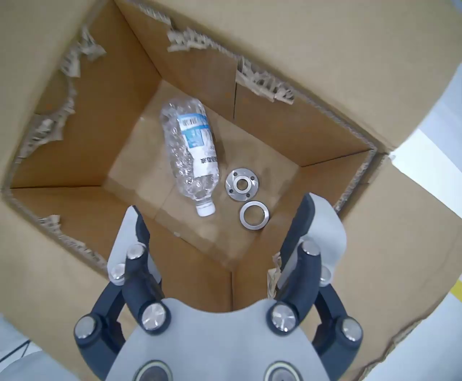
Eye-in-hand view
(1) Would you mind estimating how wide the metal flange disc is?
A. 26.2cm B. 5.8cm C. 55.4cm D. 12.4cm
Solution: B
